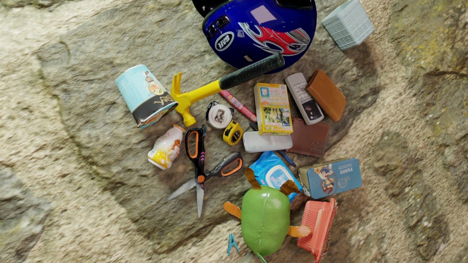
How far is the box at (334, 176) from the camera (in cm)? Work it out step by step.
Opposite edges: (301, 185), (360, 170)
Real span ~ 17.1 cm
Span in the image = sqrt((360 - 301)**2 + (185 - 170)**2) = 61 px
Focal length ~ 340 px
Distance from the camera = focal length * real span / span in the image = 340 * 17.1 / 61 = 95.3 cm
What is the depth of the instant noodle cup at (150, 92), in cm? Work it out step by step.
Opposite edges: (125, 71), (160, 118)
Real span ~ 13.6 cm
Span in the image = sqrt((160 - 125)**2 + (118 - 71)**2) = 59 px
Distance from the camera = focal length * real span / span in the image = 340 * 13.6 / 59 = 78.4 cm
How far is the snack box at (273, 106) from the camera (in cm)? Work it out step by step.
Opposite edges: (269, 83), (276, 135)
Real span ~ 13.8 cm
Span in the image = sqrt((276 - 269)**2 + (135 - 83)**2) = 52 px
Distance from the camera = focal length * real span / span in the image = 340 * 13.8 / 52 = 90.2 cm
